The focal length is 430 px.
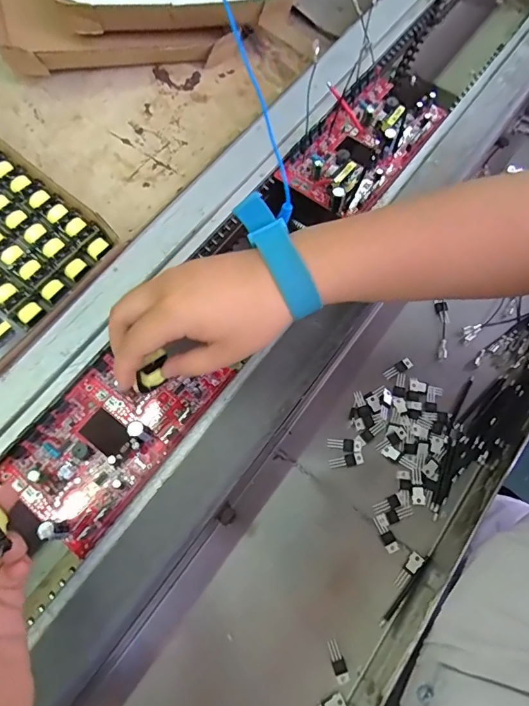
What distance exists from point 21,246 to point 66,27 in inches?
9.17

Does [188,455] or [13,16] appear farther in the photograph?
[13,16]

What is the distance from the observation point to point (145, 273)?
352mm

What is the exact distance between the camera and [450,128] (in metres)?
0.41

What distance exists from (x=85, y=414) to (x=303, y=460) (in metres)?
0.18

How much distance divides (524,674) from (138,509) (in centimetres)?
23.2

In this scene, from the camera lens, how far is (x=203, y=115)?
441 millimetres

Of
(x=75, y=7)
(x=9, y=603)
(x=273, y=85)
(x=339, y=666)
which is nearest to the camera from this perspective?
(x=9, y=603)

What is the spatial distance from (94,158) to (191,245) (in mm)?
150

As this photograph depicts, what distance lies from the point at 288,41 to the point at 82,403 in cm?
45.3

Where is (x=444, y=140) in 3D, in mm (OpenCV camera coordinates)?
(166, -196, 400)

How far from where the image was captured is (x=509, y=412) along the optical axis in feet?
1.18

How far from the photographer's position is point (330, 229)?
266 mm

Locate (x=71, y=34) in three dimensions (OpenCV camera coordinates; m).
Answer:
(-0.185, -0.305, 0.413)

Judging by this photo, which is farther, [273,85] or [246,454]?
[273,85]

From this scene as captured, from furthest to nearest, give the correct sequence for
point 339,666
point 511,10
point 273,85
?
1. point 511,10
2. point 273,85
3. point 339,666

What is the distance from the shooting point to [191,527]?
287mm

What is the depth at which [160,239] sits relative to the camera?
0.36m

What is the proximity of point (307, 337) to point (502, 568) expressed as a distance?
19.3 centimetres

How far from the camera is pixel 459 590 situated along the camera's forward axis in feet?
0.85

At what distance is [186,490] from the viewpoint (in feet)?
0.96

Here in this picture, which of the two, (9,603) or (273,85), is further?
(273,85)

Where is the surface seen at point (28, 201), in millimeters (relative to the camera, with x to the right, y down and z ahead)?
(-201, -128, 362)
